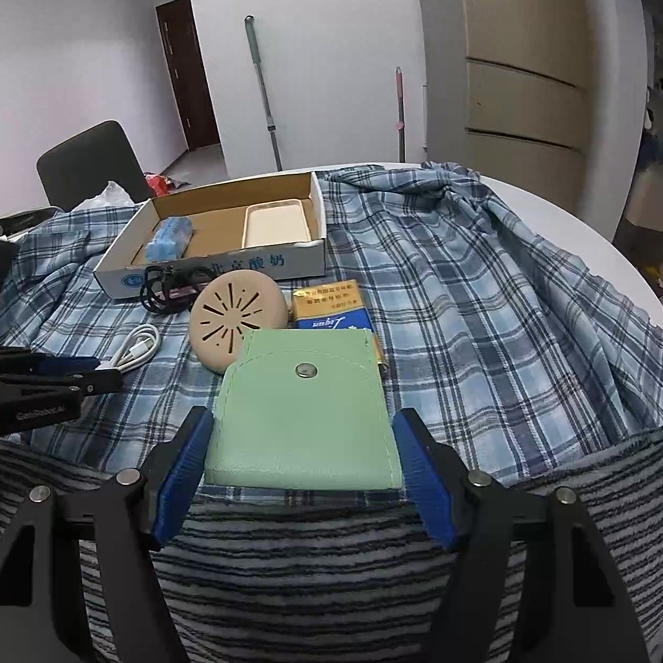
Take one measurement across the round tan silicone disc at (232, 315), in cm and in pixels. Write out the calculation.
Physical size ≈ 7.9 cm
Opposite edges: (192, 346), (276, 284)
Size in the image = √((276 − 192)² + (346 − 284)²) = 104 px
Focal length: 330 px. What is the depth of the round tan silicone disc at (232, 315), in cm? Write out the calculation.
Distance from the camera = focal length × physical size ÷ size in the image = 330 × 7.9 ÷ 104 = 25.1 cm
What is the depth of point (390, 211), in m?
0.372
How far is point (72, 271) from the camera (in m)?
0.367
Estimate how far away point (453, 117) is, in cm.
88.0
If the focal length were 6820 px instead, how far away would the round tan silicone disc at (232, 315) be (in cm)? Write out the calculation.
Distance from the camera = focal length × physical size ÷ size in the image = 6820 × 7.9 ÷ 104 = 518.1 cm
